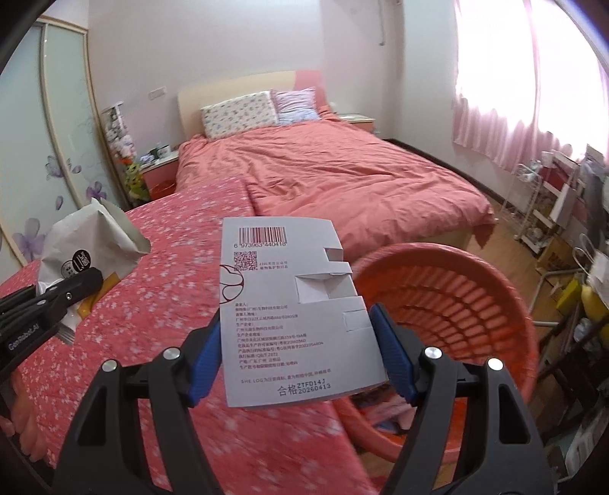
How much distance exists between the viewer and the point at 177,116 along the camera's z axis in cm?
175.9

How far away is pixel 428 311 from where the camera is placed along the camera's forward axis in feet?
1.133

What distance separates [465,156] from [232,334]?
2678mm

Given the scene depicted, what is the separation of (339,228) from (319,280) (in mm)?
613

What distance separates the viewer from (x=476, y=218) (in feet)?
2.767

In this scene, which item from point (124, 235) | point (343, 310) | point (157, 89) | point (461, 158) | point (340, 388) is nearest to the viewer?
point (340, 388)

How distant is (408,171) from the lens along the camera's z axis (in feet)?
3.393

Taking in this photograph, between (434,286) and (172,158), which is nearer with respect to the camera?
(434,286)

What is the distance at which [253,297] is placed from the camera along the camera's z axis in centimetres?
10.4

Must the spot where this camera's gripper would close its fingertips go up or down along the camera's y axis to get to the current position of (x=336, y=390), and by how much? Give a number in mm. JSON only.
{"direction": "down", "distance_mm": 21}

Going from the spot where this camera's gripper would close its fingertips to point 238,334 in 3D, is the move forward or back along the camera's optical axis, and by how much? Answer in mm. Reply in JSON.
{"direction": "back", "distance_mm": 37}

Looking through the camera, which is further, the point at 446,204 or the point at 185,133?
the point at 185,133

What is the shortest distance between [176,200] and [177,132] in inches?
79.35

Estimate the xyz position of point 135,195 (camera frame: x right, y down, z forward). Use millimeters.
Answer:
(-1674, -532, 1861)

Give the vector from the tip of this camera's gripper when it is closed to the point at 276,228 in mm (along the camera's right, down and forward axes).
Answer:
(-16, -48, 2)

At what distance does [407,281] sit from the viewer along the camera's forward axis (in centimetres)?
32.3

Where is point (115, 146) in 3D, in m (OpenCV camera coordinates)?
(-1.744, -0.959, 1.489)

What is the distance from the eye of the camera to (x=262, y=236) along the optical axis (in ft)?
0.415

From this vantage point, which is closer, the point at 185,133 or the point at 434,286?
the point at 434,286

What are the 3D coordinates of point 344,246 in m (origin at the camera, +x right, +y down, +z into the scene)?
(0.120, -0.008, 0.679)

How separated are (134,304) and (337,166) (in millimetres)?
1074

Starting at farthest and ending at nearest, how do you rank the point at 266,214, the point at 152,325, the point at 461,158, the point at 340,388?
the point at 461,158, the point at 266,214, the point at 152,325, the point at 340,388

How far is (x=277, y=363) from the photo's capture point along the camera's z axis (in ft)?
0.287

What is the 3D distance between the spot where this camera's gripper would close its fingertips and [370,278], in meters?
0.183

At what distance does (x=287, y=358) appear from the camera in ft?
0.292

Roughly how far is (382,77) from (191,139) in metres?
2.348

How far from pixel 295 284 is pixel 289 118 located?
7.207 ft
